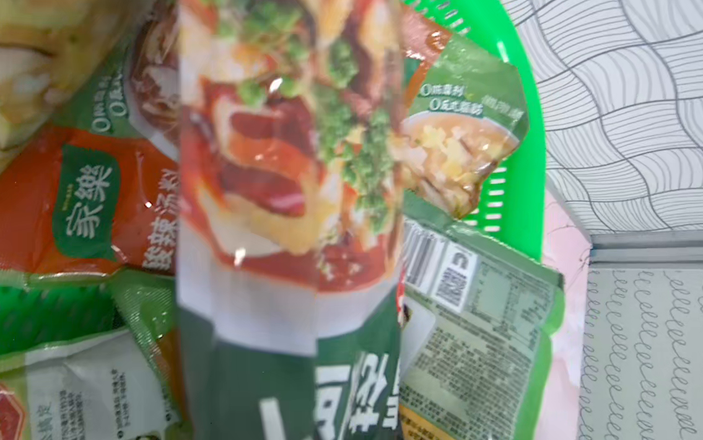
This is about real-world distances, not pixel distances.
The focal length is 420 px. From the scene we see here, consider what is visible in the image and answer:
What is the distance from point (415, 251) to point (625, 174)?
0.412m

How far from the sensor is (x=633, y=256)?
618 millimetres

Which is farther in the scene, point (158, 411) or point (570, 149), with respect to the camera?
point (570, 149)

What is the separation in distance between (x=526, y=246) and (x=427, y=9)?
137mm

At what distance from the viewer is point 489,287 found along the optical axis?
0.719 feet

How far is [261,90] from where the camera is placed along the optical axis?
72mm

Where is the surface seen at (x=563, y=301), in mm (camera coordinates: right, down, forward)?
(100, 36, 236)

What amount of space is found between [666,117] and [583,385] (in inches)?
12.47

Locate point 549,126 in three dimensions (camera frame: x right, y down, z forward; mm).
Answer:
(206, -97, 496)

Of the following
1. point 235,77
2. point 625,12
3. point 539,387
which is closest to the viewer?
point 235,77

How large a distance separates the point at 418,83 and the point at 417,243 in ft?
0.328

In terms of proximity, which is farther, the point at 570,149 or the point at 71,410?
the point at 570,149

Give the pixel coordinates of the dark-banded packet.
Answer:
[286,106]

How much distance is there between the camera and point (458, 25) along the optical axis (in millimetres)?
258

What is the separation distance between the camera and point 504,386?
0.210 m

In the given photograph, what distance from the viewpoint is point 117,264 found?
0.486 ft

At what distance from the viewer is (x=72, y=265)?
0.140 meters

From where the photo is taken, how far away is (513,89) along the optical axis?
0.871ft
